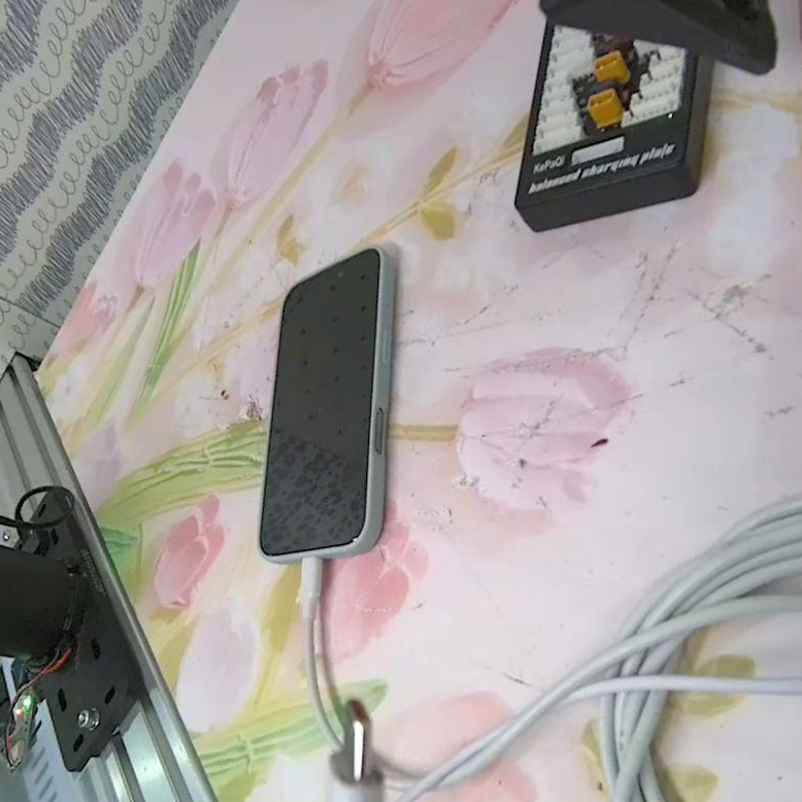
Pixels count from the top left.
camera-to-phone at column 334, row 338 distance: 35.7 centimetres.
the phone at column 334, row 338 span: 15.0 centimetres.
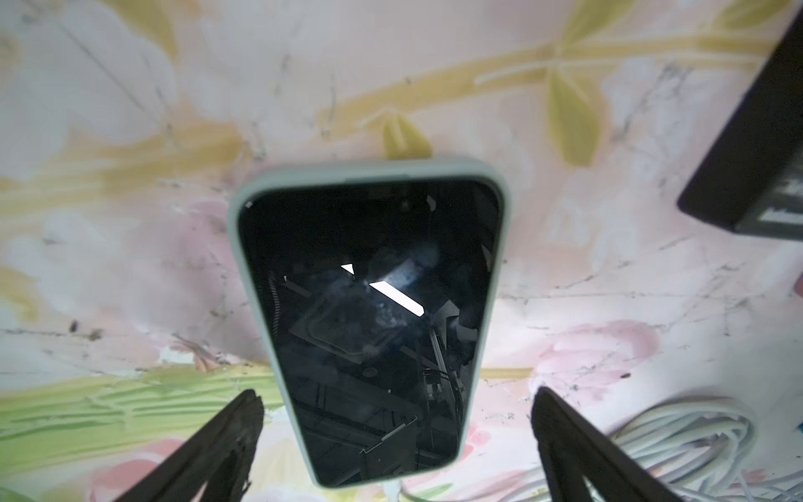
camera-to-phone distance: 8.2 centimetres.
